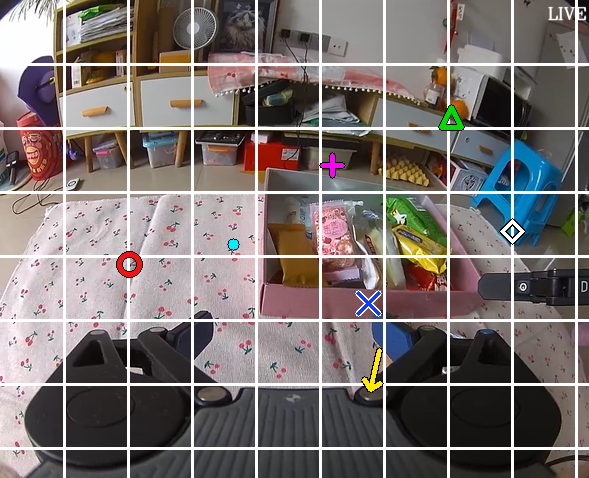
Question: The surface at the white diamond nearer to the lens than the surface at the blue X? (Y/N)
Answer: N

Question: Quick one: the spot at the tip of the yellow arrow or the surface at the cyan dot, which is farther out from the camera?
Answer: the surface at the cyan dot

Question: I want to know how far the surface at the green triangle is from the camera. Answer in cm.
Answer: 100.6 cm

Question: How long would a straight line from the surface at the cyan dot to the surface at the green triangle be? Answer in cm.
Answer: 123.0 cm

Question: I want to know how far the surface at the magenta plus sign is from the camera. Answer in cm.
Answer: 117.1 cm

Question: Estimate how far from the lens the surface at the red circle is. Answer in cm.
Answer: 25.9 cm

